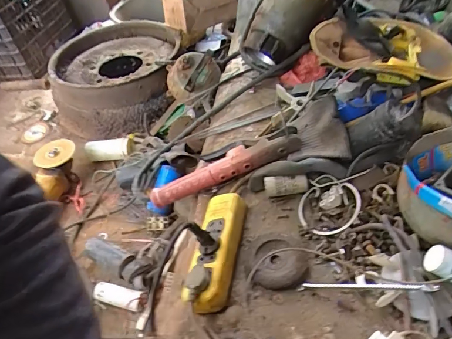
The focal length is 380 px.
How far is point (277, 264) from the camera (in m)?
0.533
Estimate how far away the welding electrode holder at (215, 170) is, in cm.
68.1
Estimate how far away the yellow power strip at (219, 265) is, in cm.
56.7
